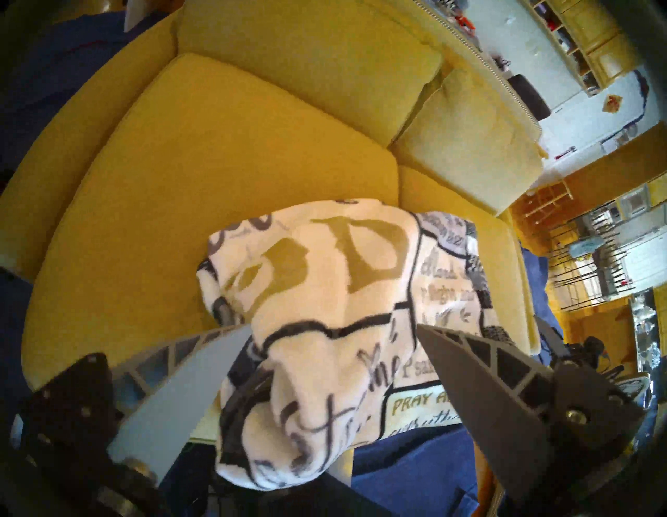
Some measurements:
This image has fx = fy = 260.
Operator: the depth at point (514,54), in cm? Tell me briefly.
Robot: Around 168.5 cm.
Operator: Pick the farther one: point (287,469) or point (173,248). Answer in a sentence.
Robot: Point (173,248) is more distant.
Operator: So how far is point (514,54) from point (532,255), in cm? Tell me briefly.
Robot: Somewhere around 205.3 cm.
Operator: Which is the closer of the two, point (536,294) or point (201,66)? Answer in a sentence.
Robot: Point (201,66) is closer to the camera.
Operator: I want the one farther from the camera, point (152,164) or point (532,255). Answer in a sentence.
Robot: I'd go with point (532,255).
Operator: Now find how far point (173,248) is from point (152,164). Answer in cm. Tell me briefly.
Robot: Around 14.1 cm.
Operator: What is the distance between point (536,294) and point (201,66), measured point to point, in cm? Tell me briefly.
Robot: 316.5 cm
